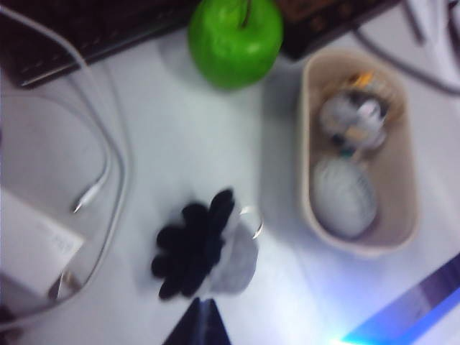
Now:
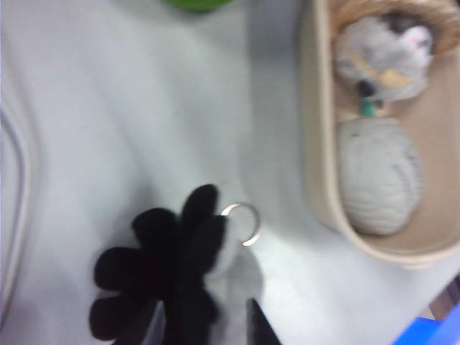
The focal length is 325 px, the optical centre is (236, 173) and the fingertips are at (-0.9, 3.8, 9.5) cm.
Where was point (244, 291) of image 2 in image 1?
[245, 248]
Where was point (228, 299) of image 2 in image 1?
[235, 248]
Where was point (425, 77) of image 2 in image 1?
[381, 134]
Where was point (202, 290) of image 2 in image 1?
[218, 240]
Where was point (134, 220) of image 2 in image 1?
[183, 209]
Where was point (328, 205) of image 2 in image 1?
[302, 207]
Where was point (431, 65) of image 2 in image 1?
[384, 126]
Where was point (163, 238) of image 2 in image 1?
[200, 219]
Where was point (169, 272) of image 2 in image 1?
[201, 240]
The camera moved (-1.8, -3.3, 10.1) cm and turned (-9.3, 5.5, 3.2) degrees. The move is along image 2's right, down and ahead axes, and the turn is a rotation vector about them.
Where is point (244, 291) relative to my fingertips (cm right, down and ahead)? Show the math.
Same point in image 1: (245, 248)
Lens distortion: small
With the camera's turn undone = (245, 248) rotated by (9.3, -5.5, -3.2) degrees = (216, 194)
Shift in y = 194 - 291 = -97 px
Pixels from centre = 194 - 173 = 21 px
Depth = (focal length * move down - pixels from centre * move ahead) / shift = (325 * (-3.3) - 21 * 10.1) / (-97) = (-1072.5 - 212.1) / (-97) = -1284.6 / (-97) = 13.2 cm
Right of the camera = (x - centre x) * depth / focal length = (244 - 236) * 13.2 / 325 = 0.3 cm
Down from the camera = (y - centre y) * depth / focal length = (291 - 173) * 13.2 / 325 = 4.8 cm
From the fingertips = (right, down, depth) - fingertips = (0.3, 4.8, 13.2) - (-0.9, 3.8, 9.5) = (1.2, 1.0, 3.7) cm
Between the fingers? no
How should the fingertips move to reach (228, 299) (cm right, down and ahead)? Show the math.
Same point in image 1: (235, 248)
Lens distortion: small
With the camera's turn undone = (235, 248) rotated by (9.3, -5.5, -3.2) degrees = (207, 195)
Shift in y = 195 - 299 = -104 px
Pixels from centre = 195 - 173 = 22 px
Depth = (focal length * move down - pixels from centre * move ahead) / shift = (325 * (-3.3) - 22 * 10.1) / (-104) = (-1072.5 - 222.2) / (-104) = -1294.7 / (-104) = 12.4 cm
Right of the camera = (x - centre x) * depth / focal length = (228 - 236) * 12.4 / 325 = -0.3 cm
Down from the camera = (y - centre y) * depth / focal length = (299 - 173) * 12.4 / 325 = 4.8 cm
From the fingertips = (right, down, depth) - fingertips = (-0.3, 4.8, 12.4) - (-0.9, 3.8, 9.5) = (0.6, 1.0, 2.9) cm
Between the fingers? no
